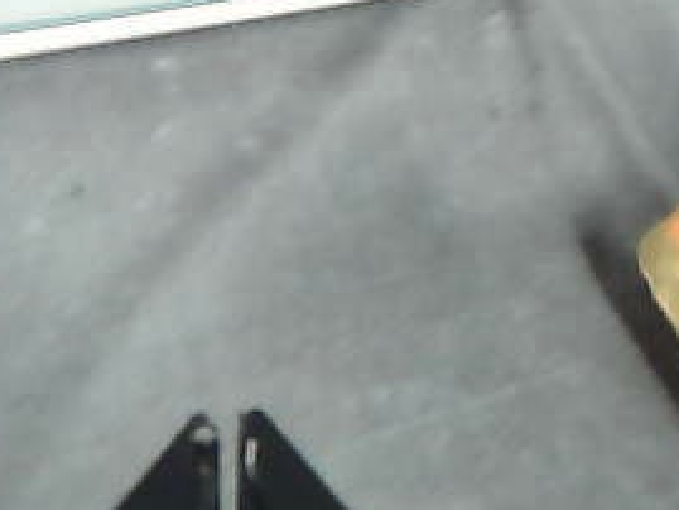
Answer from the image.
Is point [347, 427] less than 70 cm from the camera? (Y/N) Y
Taking 100 cm as the threshold, is point [627, 299] beyond it from the camera? (Y/N) N
Guess how far point [331, 397] is from the lens. [centimeters] Number only. 39.3
Checking: how far is point [632, 344] from my camera right now? [centimeters] Number only. 47.0
What's the camera's distance to point [321, 177]? [centimeters] Number only. 43.7
Give an estimate of the distance between point [347, 427] and point [627, 299]. [centimeters] Number only. 15.1
Depth to point [490, 271], please. [centimeters] Number only. 45.4
Tell me how far into the scene point [450, 165] sits, measured from the camera. [centimeters] Number only. 47.1
